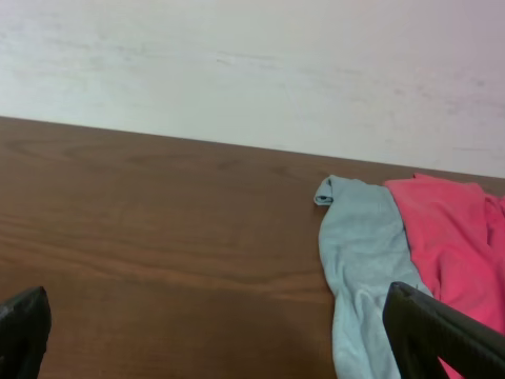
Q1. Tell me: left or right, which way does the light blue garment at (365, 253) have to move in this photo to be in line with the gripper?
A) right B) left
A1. B

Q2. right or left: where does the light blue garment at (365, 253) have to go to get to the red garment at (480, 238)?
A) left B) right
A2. B

